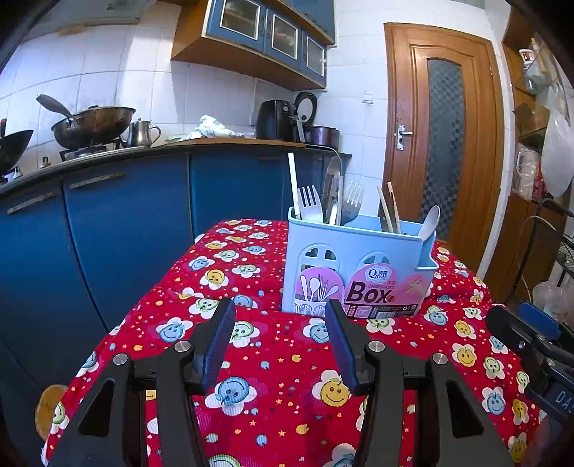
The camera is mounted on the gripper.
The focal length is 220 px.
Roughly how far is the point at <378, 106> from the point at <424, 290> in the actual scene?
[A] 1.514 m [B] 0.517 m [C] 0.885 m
A
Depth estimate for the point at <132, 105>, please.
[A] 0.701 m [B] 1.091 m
A
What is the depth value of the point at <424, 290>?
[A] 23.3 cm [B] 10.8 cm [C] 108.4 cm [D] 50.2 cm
A
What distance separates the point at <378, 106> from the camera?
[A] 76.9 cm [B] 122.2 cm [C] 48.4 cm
B
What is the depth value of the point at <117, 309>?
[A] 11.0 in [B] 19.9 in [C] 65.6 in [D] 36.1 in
B
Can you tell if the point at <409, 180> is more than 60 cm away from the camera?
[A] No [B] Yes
B
